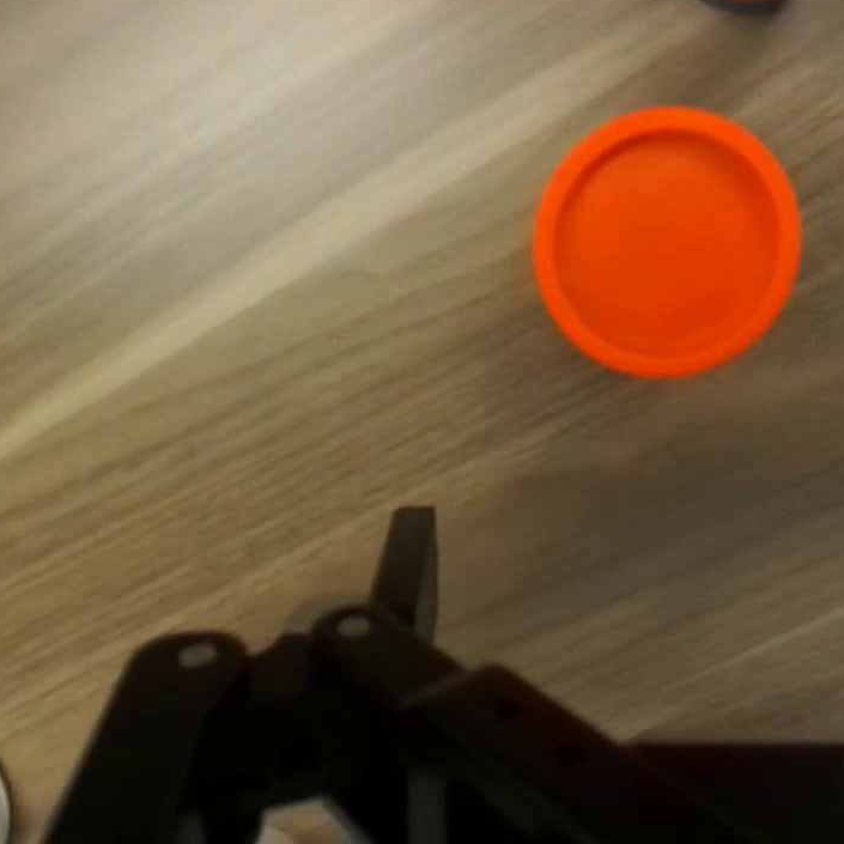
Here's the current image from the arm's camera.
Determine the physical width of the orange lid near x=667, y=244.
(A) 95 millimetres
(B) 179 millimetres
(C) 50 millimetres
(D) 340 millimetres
(C)
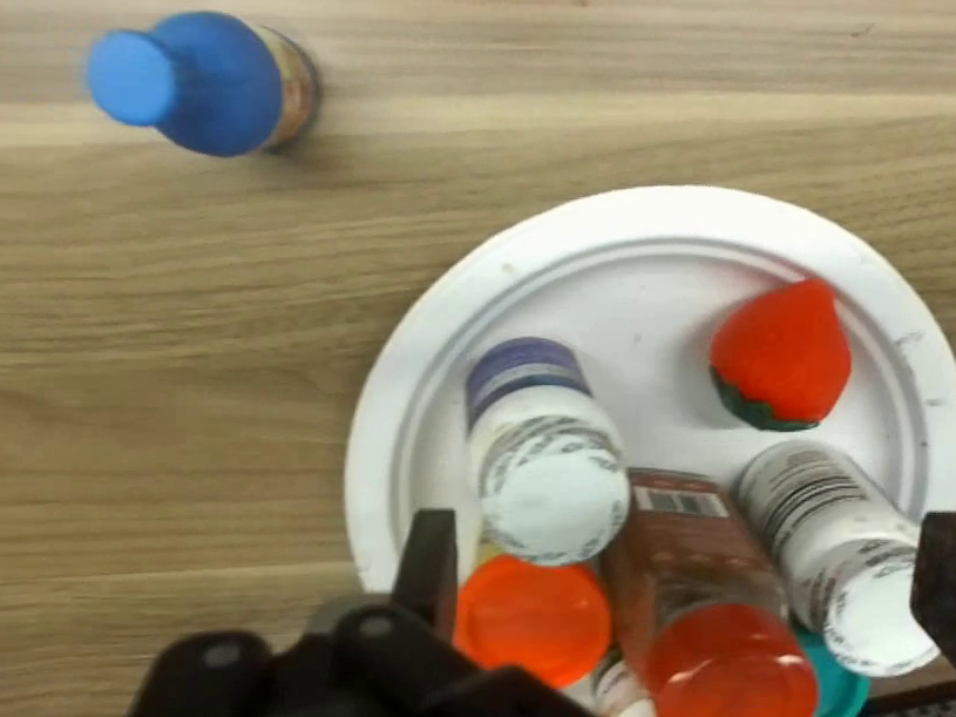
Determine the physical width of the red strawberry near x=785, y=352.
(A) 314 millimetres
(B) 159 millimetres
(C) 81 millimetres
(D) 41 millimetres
(D)
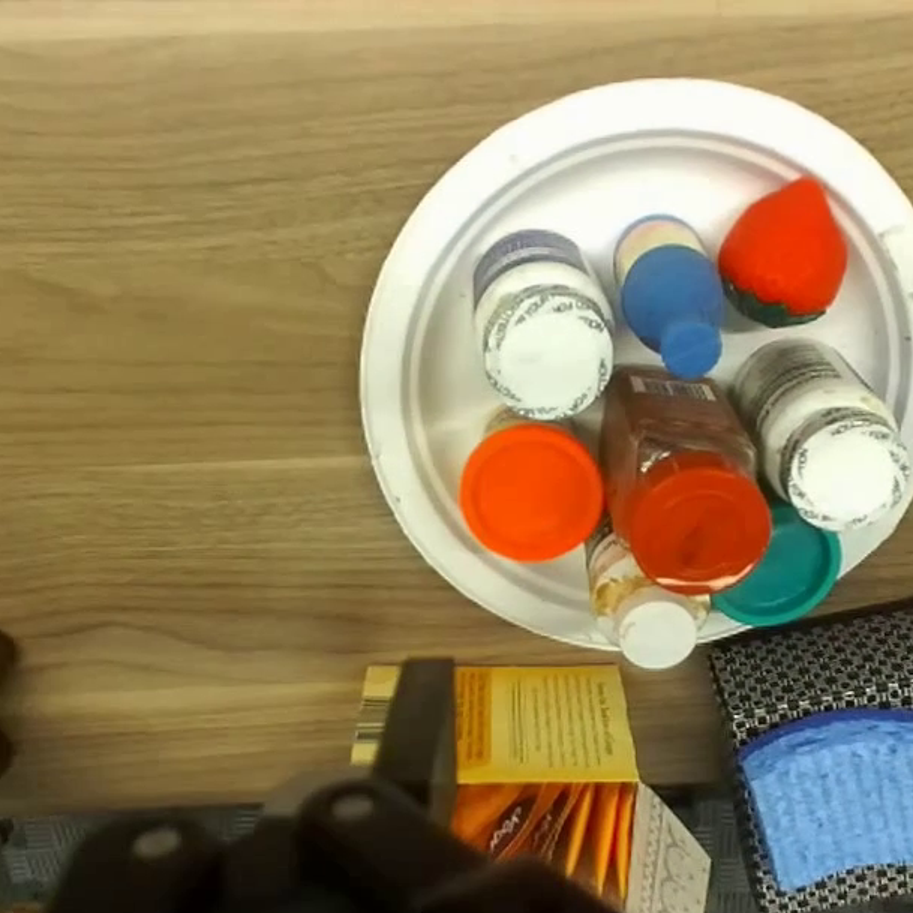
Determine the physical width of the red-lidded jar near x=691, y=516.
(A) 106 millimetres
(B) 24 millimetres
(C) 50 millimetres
(C)
